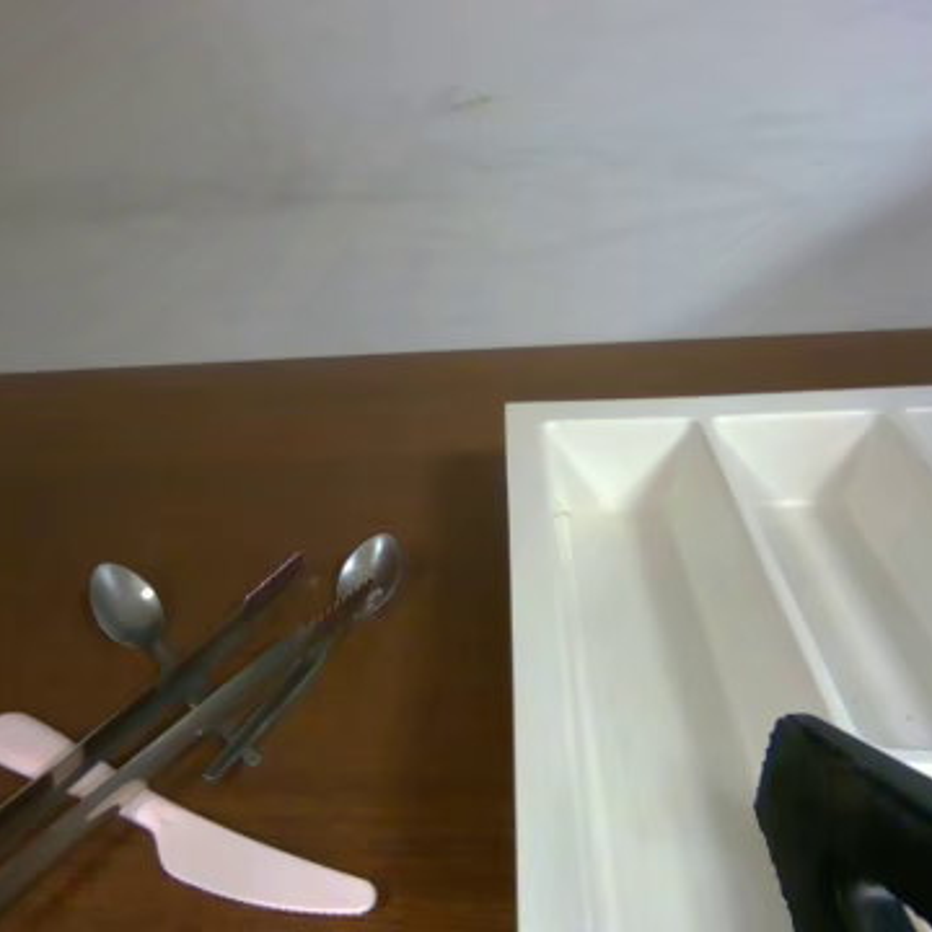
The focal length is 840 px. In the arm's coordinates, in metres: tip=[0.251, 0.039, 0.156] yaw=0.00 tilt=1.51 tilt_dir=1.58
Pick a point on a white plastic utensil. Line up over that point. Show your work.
White plastic utensil: at (216, 858)
Going straight down, the gripper lands: below the image
Error right in the image ≈ -0.068 m
Error up in the image ≈ 0.107 m
Image right, in the arm's axes = (cos(yaw), sin(yaw)) = (cos(0.00), sin(0.00)) = (1.000, 0.000)
Image up, in the arm's axes = (-sin(yaw), cos(yaw)) = (0.000, 1.000)
Move = error right × image right + error up × image up = -0.068 × (1.000, 0.000) + 0.107 × (0.000, 1.000) = (-0.068, 0.107) m
Target = tip + move = (0.251, 0.039) + (-0.068, 0.107) = (0.183, 0.146) m
Length of the move = √((-0.068)² + 0.107²) = 0.127 m
Lined up before the move (within 0.02 m)? 0.127 ≥ 0.02, so no
